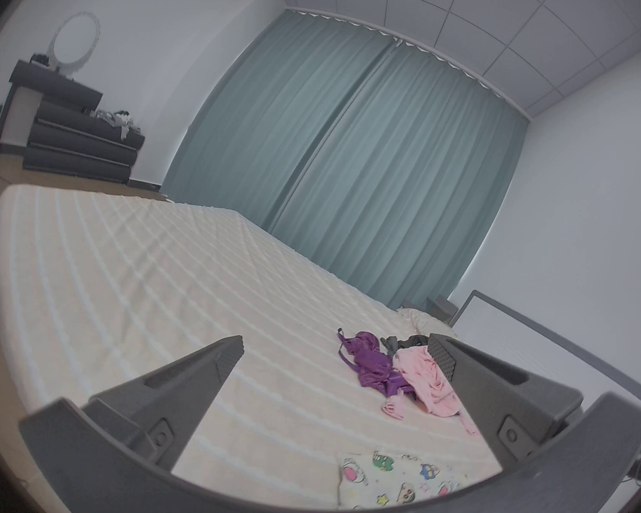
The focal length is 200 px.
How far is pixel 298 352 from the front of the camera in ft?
1.65

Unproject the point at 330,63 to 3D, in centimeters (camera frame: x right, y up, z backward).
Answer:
(6.6, 191.1, -143.2)

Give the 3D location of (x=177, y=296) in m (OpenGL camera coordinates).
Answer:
(-0.352, -0.103, -0.427)

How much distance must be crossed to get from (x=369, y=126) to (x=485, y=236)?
145.9 centimetres

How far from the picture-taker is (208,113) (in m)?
1.66

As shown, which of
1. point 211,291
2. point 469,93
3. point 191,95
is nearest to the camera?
point 211,291

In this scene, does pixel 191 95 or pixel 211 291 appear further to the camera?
pixel 191 95

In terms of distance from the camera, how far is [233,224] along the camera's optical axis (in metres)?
1.17

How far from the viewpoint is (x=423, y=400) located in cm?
47.0

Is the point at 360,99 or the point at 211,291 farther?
the point at 360,99

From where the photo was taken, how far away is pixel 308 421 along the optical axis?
323mm

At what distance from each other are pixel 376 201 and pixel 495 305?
1.18 meters

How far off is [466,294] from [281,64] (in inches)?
111.67

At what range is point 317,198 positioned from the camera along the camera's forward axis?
162.1cm

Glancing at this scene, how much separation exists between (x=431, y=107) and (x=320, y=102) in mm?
1048

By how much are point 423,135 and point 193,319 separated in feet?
6.47

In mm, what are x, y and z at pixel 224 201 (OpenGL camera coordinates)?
(-915, 508, -1743)

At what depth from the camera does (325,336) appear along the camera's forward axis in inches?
25.19

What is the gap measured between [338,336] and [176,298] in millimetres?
518

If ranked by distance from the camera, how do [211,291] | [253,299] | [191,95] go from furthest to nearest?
[191,95], [253,299], [211,291]

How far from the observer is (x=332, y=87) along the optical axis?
146.4 centimetres

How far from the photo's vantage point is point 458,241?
1500mm

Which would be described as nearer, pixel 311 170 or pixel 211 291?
pixel 211 291
